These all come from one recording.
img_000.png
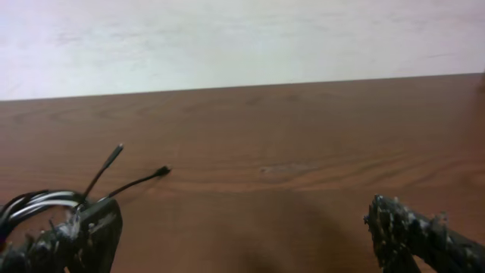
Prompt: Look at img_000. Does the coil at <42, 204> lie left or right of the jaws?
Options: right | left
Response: left

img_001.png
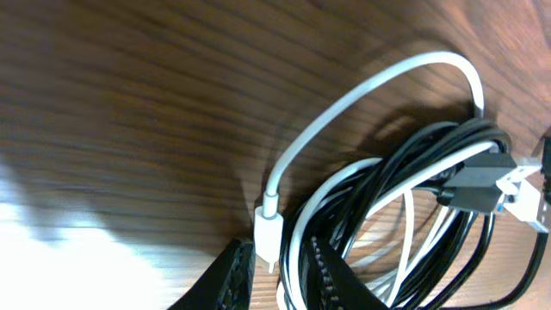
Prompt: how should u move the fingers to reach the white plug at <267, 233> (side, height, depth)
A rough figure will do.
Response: left by 0.00 m, up by 0.01 m, forward by 0.00 m

